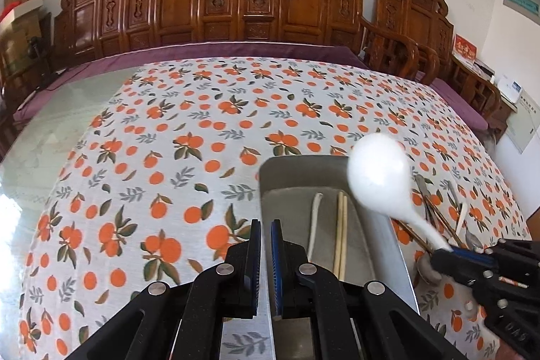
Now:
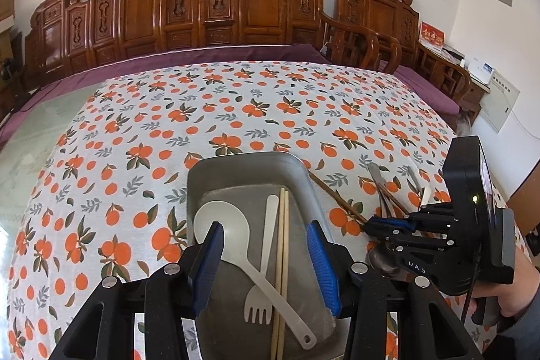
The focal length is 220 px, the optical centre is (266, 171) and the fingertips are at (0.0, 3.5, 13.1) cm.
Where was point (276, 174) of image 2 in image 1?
[337, 178]
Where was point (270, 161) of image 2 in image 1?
[333, 165]
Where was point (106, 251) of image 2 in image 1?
[150, 246]
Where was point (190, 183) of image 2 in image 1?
[261, 181]
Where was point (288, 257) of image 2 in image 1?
[346, 261]
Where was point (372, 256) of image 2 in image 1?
[421, 266]
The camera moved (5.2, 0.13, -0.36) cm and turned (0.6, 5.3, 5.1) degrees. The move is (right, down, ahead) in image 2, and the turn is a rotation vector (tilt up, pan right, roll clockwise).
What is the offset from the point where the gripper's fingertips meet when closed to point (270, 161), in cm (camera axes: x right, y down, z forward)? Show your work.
Match in image 1: (333, 165)
Lens distortion: too large to triangulate
Depth by eye: about 25.0 cm
Right of the camera = (x - centre x) * depth / focal length = (270 - 266) * 25.0 / 220 = 0.5 cm
Down from the camera = (y - centre y) * depth / focal length = (161 - 171) * 25.0 / 220 = -1.1 cm
Offset = (right, down, depth) - fingertips = (0.5, -1.1, 25.0) - (0.0, 3.5, 13.1) = (0.5, -4.6, 11.9) cm
Between the fingers? no
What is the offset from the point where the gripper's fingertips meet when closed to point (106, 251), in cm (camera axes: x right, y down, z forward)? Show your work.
Match in image 1: (150, 246)
Lens distortion: too large to triangulate
Depth by eye: about 19.3 cm
Right of the camera: about -18.6 cm
Down from the camera: about 9.2 cm
Offset = (right, down, depth) - fingertips = (-18.6, 9.2, 19.3) - (0.0, 3.5, 13.1) = (-18.6, 5.7, 6.2) cm
Between the fingers? no
